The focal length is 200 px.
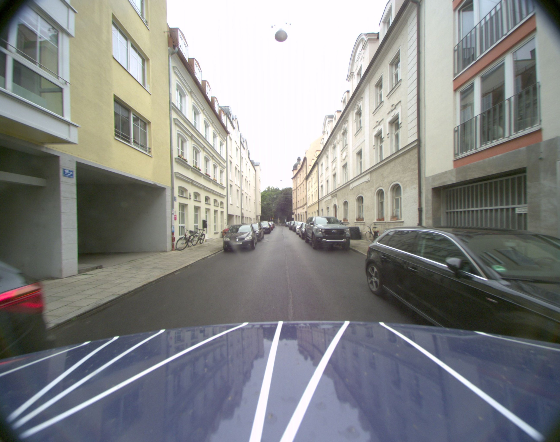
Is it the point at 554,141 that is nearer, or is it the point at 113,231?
the point at 554,141

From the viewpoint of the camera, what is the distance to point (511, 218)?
5.47 m

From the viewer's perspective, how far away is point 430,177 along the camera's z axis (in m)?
7.69

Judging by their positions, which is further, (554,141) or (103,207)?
(103,207)

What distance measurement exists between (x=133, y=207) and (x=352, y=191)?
48.8ft

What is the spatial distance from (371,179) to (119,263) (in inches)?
549

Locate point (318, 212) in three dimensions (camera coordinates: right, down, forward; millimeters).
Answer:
(6212, -1845, 33032)

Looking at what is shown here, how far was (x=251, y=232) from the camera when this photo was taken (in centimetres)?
1156

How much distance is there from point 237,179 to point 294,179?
42299mm

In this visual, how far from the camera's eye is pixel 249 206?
34.2 meters

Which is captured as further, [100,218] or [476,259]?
[100,218]

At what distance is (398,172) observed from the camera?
32.5ft

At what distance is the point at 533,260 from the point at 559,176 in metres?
4.09

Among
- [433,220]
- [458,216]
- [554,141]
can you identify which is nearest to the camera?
[554,141]

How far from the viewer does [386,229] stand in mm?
11020

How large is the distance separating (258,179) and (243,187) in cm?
1474

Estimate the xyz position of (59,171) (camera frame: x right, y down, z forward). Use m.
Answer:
(-5.59, -1.29, 4.95)

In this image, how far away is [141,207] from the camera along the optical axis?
936cm

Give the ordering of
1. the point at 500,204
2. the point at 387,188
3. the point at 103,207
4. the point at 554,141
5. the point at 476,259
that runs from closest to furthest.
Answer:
1. the point at 476,259
2. the point at 554,141
3. the point at 500,204
4. the point at 103,207
5. the point at 387,188

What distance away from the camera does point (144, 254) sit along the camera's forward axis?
9.39 m

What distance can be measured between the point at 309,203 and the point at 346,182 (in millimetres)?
23927

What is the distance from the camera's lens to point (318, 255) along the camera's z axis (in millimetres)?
9375

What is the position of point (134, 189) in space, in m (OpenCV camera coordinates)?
(-6.95, -1.61, 9.33)
